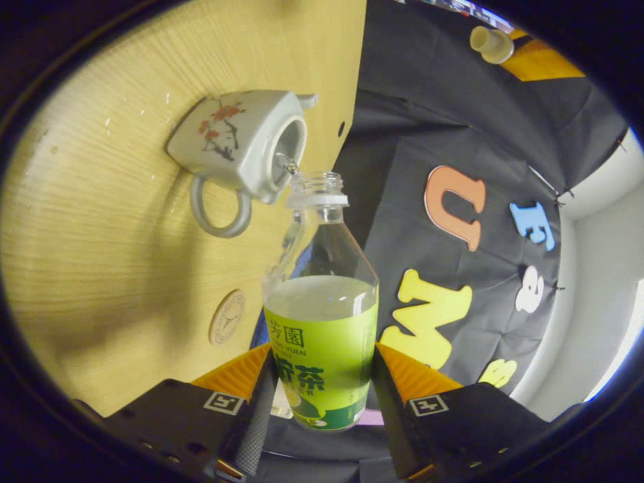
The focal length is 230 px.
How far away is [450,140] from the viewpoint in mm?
794

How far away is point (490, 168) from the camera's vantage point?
789 mm

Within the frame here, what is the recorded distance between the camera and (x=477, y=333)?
654 mm

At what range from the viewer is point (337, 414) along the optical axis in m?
0.10

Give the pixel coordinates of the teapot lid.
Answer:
[492,44]

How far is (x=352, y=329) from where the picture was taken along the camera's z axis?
9.4 cm

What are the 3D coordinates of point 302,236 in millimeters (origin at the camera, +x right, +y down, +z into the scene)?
(-9, -3, 105)

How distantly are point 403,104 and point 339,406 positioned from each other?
1.13m

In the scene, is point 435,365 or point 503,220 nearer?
point 435,365

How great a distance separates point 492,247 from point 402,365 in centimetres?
92.9

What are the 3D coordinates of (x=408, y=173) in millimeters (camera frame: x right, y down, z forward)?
(324, -293, 756)

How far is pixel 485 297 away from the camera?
0.69 m

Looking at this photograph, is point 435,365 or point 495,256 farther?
point 495,256

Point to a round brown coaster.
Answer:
[227, 317]

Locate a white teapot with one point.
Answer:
[236, 141]

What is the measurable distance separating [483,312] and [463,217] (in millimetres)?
446

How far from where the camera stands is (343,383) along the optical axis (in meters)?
0.10

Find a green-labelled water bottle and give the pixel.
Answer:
(321,339)

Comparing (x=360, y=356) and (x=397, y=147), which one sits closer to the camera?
(x=360, y=356)

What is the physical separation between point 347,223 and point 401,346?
0.50 metres

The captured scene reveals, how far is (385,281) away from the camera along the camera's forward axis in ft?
2.21
